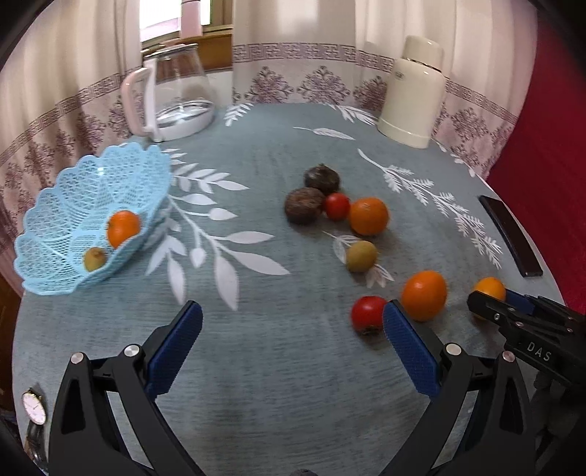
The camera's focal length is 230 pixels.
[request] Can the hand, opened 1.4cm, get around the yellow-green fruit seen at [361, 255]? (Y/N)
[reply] N
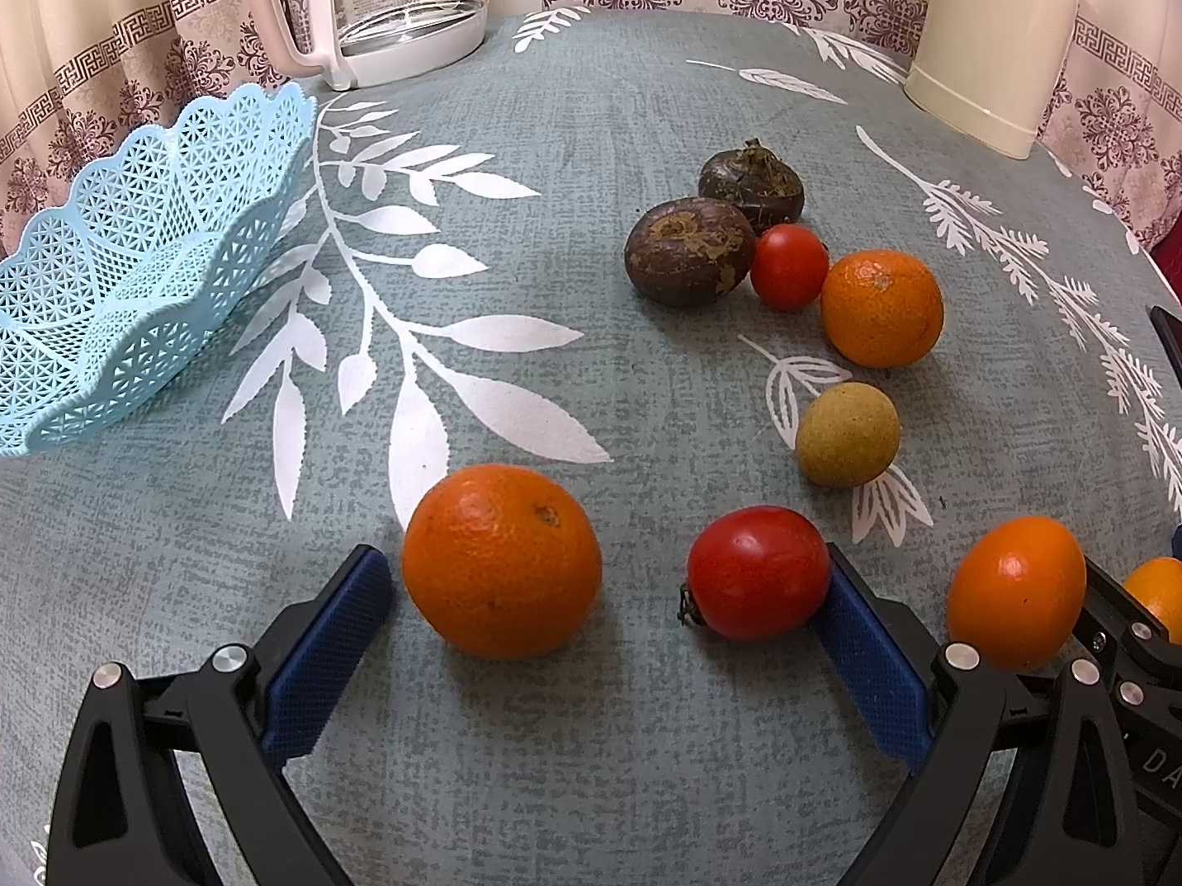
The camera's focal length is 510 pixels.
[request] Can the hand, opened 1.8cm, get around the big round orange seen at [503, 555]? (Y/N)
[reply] N
